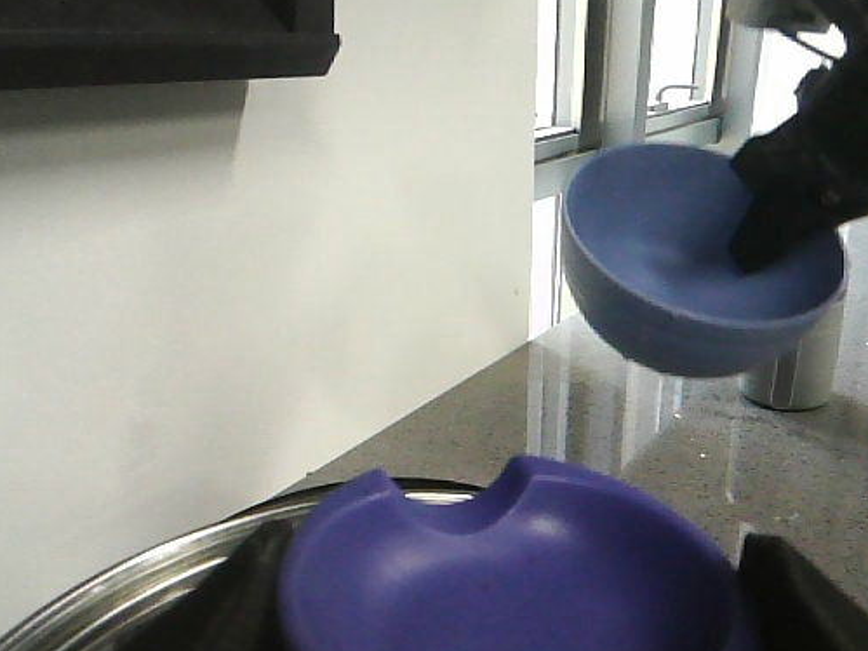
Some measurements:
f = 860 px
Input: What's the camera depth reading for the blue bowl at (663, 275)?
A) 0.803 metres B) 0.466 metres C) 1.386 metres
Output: B)
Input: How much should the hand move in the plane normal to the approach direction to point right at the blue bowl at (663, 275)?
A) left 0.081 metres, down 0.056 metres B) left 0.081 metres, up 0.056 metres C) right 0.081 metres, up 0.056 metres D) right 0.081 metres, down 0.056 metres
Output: D)
